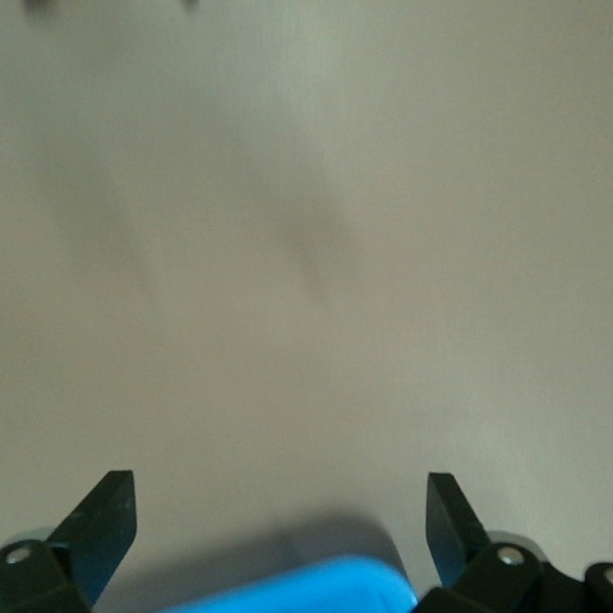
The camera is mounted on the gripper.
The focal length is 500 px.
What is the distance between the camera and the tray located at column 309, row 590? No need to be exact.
I'd estimate 28 centimeters.
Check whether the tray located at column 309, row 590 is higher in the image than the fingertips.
No.
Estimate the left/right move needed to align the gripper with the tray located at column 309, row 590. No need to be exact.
Probably 1 centimeter right.
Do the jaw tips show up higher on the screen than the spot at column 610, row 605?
Yes.
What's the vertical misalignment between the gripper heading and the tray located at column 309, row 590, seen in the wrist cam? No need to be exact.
Offset is 10 centimeters down.
